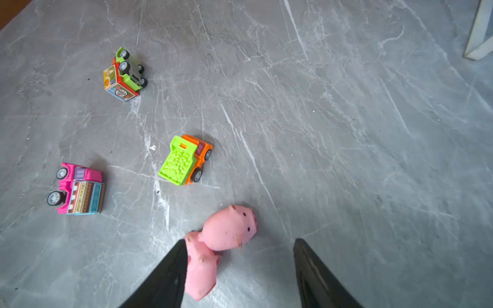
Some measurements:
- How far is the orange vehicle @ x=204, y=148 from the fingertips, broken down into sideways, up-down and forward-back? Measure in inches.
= 1.3 left / 0.4 up / 3.7 forward
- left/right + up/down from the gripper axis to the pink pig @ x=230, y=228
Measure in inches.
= 0.3 left / 1.1 down
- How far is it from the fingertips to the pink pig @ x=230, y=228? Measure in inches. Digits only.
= 1.8
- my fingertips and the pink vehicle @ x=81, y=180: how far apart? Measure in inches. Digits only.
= 7.0
